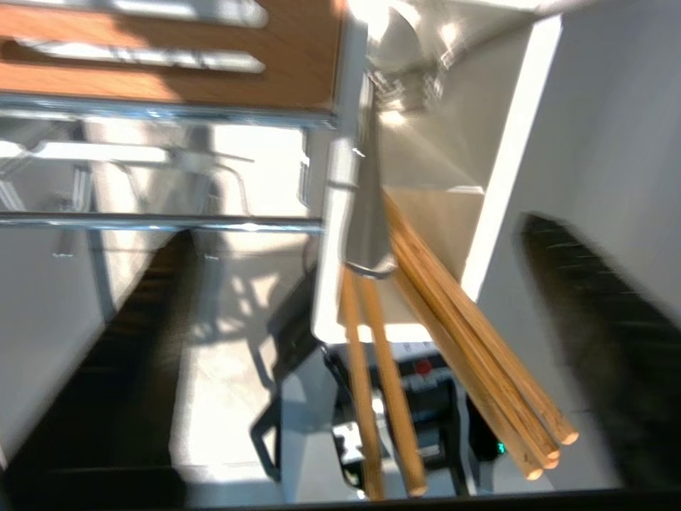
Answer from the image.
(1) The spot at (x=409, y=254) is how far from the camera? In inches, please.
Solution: 9.2in.
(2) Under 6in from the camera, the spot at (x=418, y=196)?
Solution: No.
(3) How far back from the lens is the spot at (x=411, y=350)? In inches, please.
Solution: 27.2in.
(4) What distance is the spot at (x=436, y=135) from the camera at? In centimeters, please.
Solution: 23.2cm.
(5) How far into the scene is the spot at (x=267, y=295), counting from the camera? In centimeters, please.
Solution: 88.9cm.
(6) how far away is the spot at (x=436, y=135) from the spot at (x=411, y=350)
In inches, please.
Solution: 19.9in.
